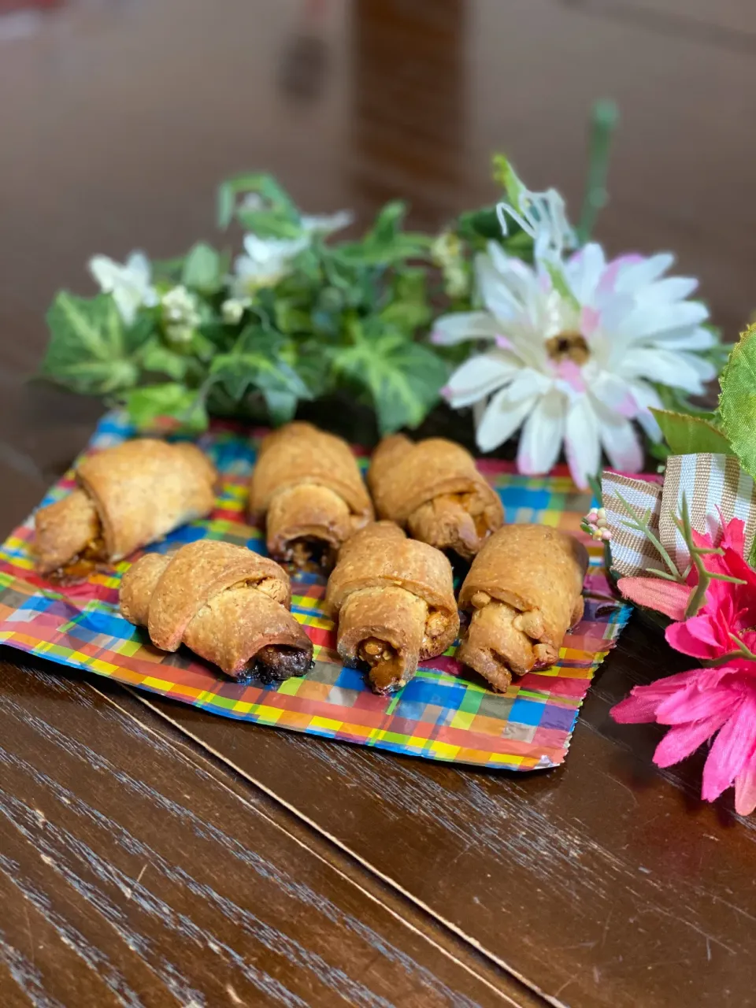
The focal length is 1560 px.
**How wide is the baked pastry roll at x=219, y=608, so I know how far to open the claw?**
4.1 cm

**I'd like to know which is nearer the camera: the flower arrangement at x=399, y=327 or the baked pastry roll at x=219, y=608.**
The baked pastry roll

**Need the baked pastry roll at x=219, y=608's length.**
7.1 cm

